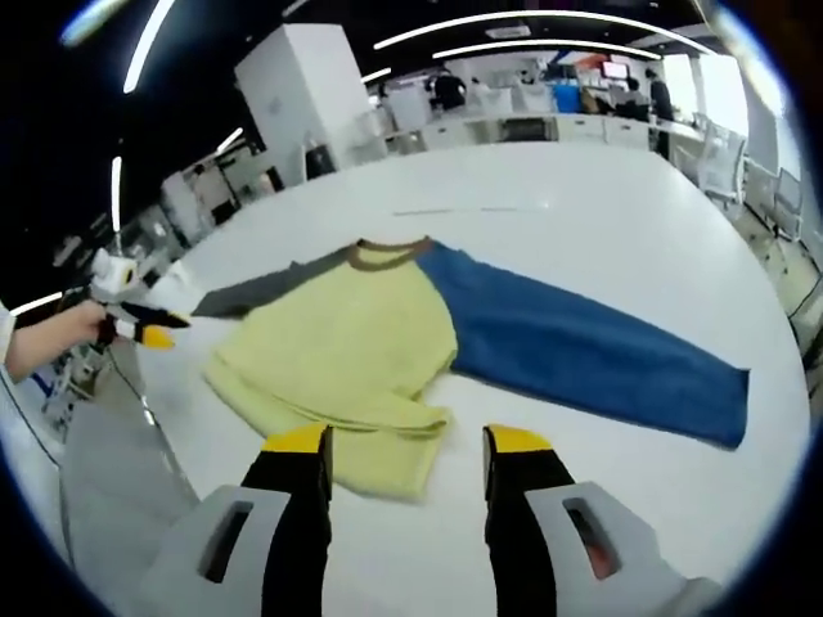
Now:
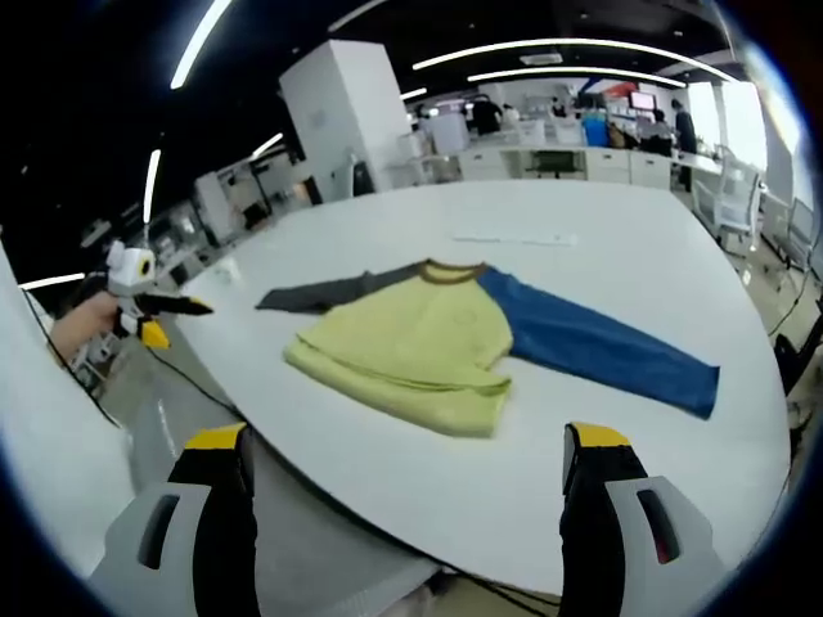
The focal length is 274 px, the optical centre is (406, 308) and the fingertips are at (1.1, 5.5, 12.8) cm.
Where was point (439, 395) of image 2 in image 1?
[350, 436]
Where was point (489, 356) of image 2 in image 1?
[420, 375]
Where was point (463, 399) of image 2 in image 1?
[378, 444]
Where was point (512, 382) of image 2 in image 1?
[453, 420]
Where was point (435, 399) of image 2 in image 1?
[345, 442]
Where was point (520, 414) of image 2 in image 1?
[463, 471]
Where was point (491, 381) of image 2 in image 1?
[417, 421]
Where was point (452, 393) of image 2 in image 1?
[364, 435]
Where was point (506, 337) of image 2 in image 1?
[447, 343]
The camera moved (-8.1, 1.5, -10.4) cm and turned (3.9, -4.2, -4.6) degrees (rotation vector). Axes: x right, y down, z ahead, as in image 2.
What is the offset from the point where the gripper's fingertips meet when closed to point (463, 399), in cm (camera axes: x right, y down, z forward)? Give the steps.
Same point in image 1: (378, 444)
Lens distortion: too large to triangulate
Estimated depth ≈ 28.4 cm
Right of the camera ≈ 6.3 cm
Down from the camera ≈ 9.9 cm
Offset = (right, down, depth) − fingertips = (6.3, 9.9, 28.4) − (1.1, 5.5, 12.8) = (5.2, 4.4, 15.6) cm
Between the fingers? no
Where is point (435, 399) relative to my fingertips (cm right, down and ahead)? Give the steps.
Same point in image 1: (345, 442)
Lens distortion: too large to triangulate
Estimated depth ≈ 30.0 cm
Right of the camera ≈ 3.3 cm
Down from the camera ≈ 10.3 cm
Offset = (right, down, depth) − fingertips = (3.3, 10.3, 30.0) − (1.1, 5.5, 12.8) = (2.2, 4.8, 17.2) cm
Between the fingers? no
